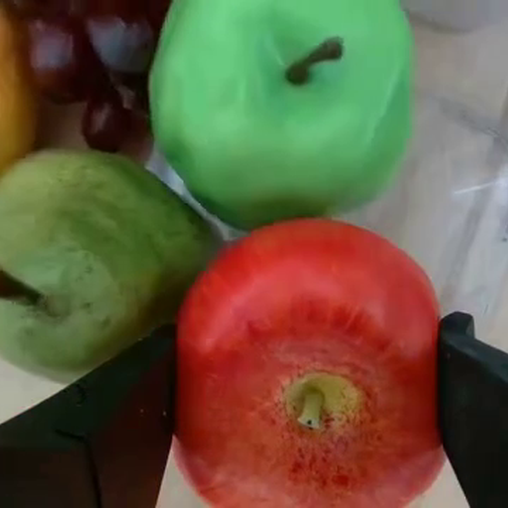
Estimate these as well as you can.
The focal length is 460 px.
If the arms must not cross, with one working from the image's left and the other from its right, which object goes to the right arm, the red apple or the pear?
The red apple
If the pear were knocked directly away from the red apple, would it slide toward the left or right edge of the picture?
Left
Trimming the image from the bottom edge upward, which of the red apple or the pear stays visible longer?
The pear
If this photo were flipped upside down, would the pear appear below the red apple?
Yes
